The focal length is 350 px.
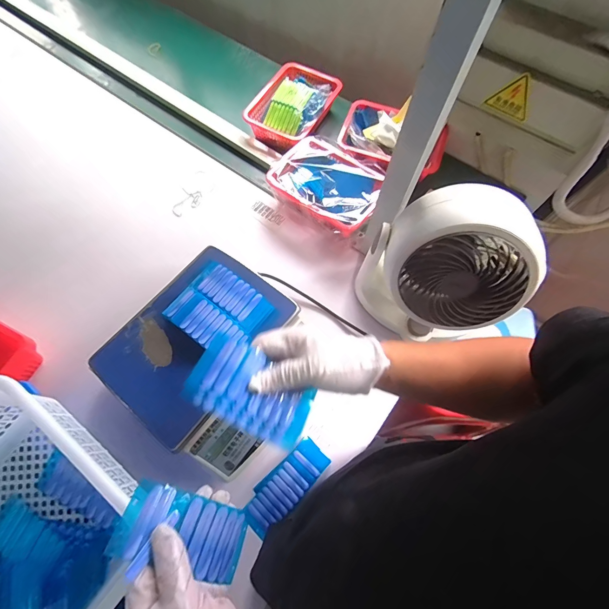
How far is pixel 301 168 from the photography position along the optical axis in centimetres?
73.6

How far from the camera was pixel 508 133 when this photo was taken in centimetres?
67.3

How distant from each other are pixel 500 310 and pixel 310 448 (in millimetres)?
363

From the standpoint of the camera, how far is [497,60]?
1.884ft

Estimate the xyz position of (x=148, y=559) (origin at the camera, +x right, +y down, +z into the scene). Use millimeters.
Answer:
(-119, 195, 265)

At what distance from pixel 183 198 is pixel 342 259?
0.379m

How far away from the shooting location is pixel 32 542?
0.392m

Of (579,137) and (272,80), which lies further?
(272,80)

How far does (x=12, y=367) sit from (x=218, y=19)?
121.5cm

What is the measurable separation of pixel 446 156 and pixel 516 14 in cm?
33.4

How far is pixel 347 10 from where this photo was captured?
91.5cm

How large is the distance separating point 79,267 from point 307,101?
1.938ft

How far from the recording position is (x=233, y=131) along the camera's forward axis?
81.6 centimetres

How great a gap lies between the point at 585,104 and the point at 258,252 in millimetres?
610

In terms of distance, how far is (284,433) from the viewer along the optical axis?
318 millimetres

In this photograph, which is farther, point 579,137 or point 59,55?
point 59,55

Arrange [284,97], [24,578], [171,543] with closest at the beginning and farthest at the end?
1. [171,543]
2. [24,578]
3. [284,97]

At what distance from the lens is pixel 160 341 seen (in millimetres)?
528

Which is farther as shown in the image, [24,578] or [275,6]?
[275,6]

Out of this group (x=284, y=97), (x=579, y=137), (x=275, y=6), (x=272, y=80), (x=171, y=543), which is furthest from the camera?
(x=275, y=6)

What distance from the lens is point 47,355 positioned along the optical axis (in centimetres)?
60.1

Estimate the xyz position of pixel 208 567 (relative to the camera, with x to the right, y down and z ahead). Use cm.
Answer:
(-7.9, 21.5, 28.3)

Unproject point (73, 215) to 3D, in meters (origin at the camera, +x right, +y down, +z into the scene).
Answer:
(-0.477, -0.183, 0.718)
